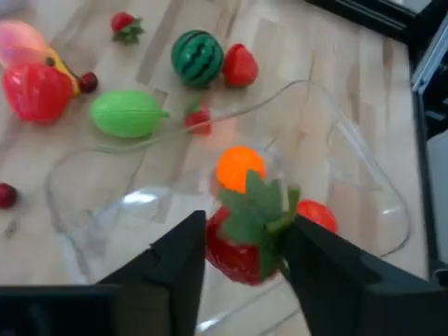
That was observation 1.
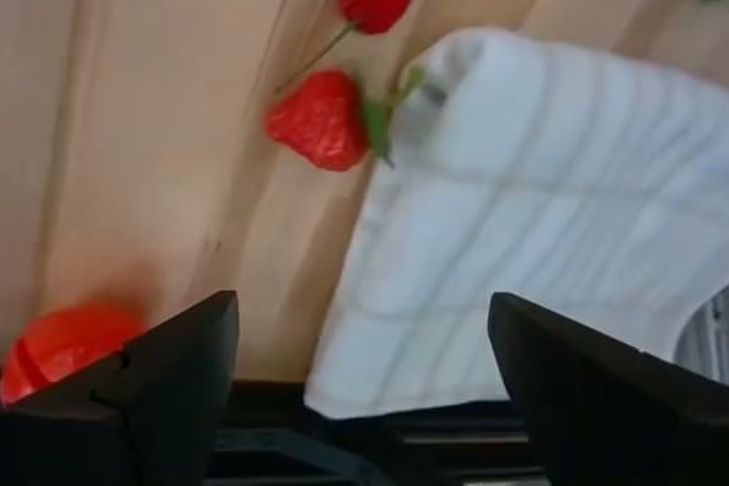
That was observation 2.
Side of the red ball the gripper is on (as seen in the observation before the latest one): right
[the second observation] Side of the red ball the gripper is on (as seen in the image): right
